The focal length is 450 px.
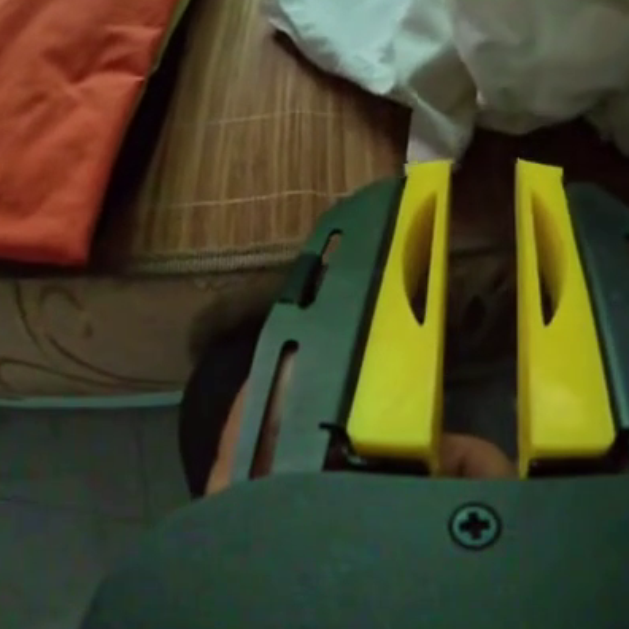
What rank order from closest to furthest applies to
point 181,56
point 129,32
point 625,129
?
point 625,129 < point 129,32 < point 181,56

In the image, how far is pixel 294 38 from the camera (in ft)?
1.315

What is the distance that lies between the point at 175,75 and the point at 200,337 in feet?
0.871

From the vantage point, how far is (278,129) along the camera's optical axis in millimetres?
398

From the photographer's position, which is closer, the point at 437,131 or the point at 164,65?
the point at 437,131

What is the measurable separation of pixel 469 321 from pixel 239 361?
0.663 ft

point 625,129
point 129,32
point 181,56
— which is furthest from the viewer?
point 181,56

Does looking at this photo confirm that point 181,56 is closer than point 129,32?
No

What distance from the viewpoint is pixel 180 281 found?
1.252 feet

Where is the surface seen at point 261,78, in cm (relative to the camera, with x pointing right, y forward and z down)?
(-6.6, 41.8, -22.9)

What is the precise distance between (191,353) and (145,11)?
12.93 inches

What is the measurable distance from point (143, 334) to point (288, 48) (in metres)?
0.319

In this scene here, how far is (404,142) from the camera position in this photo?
386mm

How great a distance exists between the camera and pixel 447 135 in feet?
1.121

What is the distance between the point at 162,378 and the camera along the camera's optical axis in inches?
19.54

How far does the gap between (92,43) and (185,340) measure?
28.4cm

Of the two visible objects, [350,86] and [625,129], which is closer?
[625,129]

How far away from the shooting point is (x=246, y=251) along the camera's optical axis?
372 millimetres

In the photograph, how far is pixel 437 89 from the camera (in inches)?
12.70

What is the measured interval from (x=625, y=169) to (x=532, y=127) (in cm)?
12.0

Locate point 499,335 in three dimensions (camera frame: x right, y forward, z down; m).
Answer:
(0.174, 0.412, 0.026)

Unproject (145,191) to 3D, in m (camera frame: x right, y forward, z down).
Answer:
(-0.159, 0.401, -0.101)

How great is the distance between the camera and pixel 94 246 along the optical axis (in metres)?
0.391
